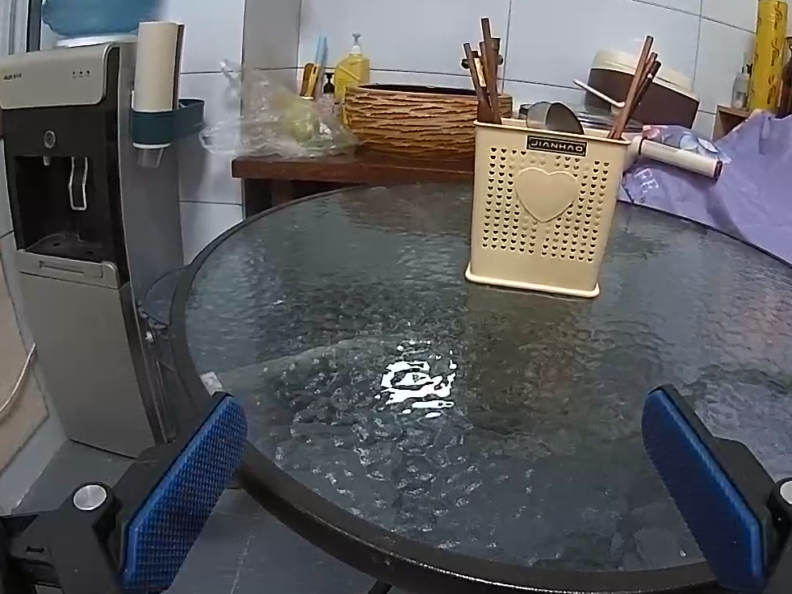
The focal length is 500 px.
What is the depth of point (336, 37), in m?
1.294
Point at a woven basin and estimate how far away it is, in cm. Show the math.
Location: (408, 120)
Edge pixels: (407, 154), (411, 86)
Span in the image = sqrt((411 - 407)^2 + (154 - 86)^2) = 68 px
Real span ≈ 14.1 cm
Depth = focal length * real span / span in the image = 500 * 14.1 / 68 = 103.7 cm
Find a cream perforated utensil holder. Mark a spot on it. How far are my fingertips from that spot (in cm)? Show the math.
Where the fingertips would meet: pixel (444, 378), depth ≈ 13.1 cm
Cream perforated utensil holder: pixel (542, 190), depth ≈ 44.1 cm
Ahead = object depth - fingertip depth = 44.1 - 13.1 = 31.0 cm
Right of the fingertips ≈ 8.8 cm
Down from the fingertips ≈ -8.9 cm
Total distance = sqrt(ahead^2 + right^2 + down^2) = sqrt(31.0^2 + 8.8^2 + (-8.9)^2) = 33.4 cm
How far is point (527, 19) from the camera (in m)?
1.281
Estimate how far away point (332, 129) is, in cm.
100.8
